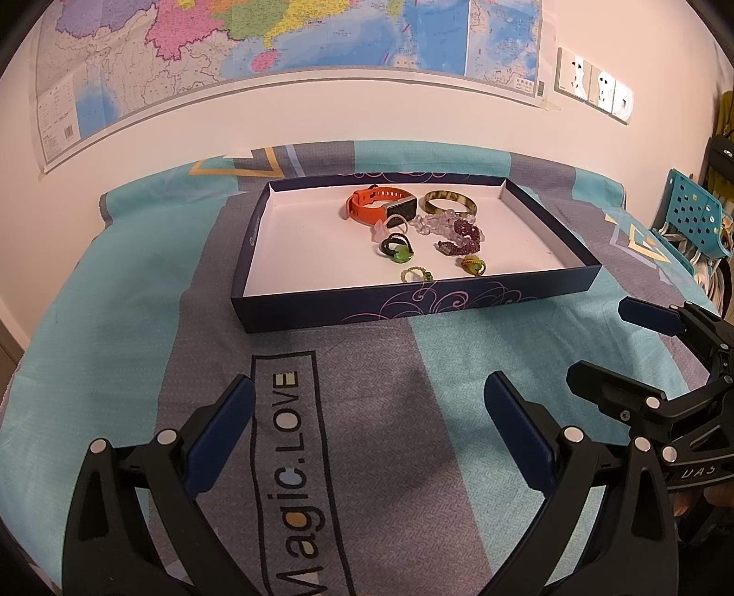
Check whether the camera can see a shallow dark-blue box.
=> Yep
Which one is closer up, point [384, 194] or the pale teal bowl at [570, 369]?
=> I'd need a view that shows the pale teal bowl, and this one doesn't.
